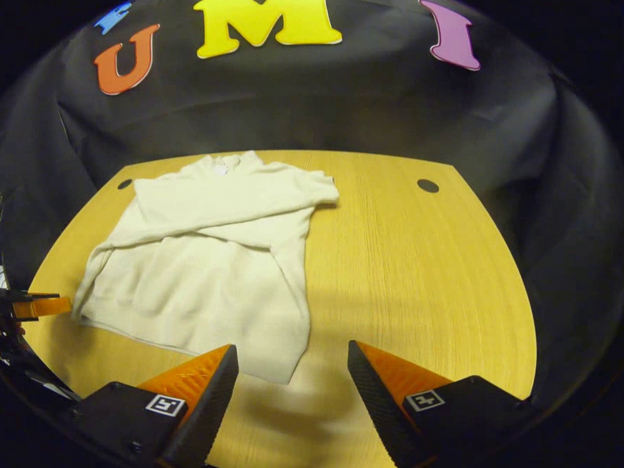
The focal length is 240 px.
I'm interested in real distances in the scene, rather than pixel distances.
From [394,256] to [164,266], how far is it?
0.347 metres

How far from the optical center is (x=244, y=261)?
1.021 ft

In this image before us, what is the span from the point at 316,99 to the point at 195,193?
0.387m

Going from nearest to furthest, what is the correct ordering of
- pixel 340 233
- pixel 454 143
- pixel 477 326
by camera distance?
pixel 477 326 → pixel 340 233 → pixel 454 143

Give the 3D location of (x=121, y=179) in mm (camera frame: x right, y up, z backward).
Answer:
(-652, 229, -569)

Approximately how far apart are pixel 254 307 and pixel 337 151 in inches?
20.44

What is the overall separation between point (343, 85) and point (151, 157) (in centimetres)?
68.4

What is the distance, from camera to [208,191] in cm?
43.6

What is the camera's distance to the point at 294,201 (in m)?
0.389

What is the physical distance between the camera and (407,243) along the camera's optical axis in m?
0.351

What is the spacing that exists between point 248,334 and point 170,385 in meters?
0.170

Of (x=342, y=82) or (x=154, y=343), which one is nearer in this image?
(x=154, y=343)

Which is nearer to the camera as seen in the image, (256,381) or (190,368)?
(190,368)

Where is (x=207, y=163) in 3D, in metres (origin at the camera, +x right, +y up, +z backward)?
(-0.271, 0.215, -0.537)

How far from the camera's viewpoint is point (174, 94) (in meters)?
0.457

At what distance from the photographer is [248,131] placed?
569mm

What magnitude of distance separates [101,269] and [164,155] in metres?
0.541

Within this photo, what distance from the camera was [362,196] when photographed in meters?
0.444

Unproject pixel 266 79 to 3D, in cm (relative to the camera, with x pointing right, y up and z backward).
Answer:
(-9.8, 43.9, -44.0)

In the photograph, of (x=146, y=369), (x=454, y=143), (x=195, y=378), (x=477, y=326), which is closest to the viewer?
(x=195, y=378)

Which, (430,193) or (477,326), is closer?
(477,326)

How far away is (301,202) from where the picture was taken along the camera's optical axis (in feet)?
1.264

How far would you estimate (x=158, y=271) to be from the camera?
0.278 metres
